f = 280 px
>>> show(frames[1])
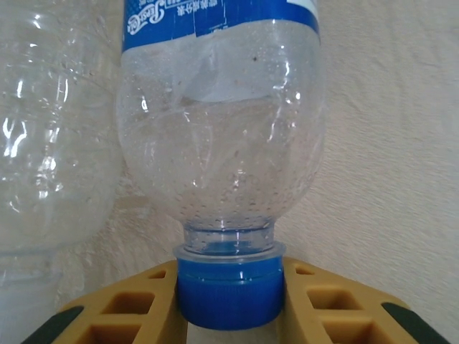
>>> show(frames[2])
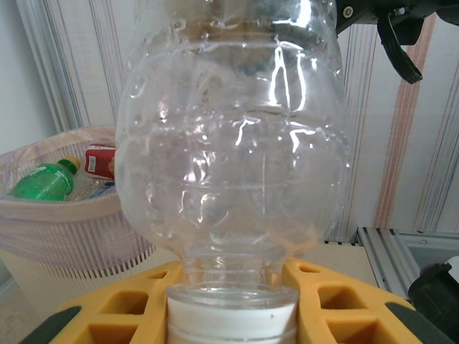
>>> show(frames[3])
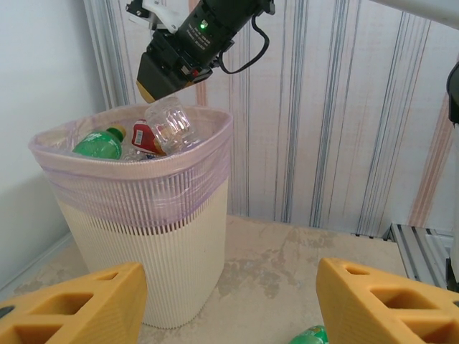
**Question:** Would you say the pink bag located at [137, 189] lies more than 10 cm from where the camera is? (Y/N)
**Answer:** Y

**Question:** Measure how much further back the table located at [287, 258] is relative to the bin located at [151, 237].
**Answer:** 23.2 cm

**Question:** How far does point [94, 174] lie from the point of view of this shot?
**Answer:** 30.5 cm

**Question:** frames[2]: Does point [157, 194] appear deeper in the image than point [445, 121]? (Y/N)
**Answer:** N

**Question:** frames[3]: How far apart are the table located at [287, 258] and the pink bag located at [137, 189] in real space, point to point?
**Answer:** 38.6 cm

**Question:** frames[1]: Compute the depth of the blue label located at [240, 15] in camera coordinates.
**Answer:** 6.8 cm

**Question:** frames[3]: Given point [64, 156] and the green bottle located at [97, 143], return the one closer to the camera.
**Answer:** point [64, 156]

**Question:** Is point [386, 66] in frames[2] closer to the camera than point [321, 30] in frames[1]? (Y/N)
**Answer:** N

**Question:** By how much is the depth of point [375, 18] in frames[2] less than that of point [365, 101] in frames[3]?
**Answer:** 40.5 cm

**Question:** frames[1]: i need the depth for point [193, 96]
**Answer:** 7.1 cm

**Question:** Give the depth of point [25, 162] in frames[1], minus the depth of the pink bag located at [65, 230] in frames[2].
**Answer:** -13.5 cm

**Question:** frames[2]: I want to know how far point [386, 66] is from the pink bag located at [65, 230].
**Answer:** 58.6 cm

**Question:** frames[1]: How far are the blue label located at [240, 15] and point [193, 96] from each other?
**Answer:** 2.3 cm

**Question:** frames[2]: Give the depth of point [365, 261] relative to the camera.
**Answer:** 57.7 cm

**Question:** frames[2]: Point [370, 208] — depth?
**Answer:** 65.4 cm

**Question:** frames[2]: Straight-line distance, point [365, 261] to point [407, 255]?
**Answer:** 9.4 cm

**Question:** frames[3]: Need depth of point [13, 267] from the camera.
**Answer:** 61.5 cm

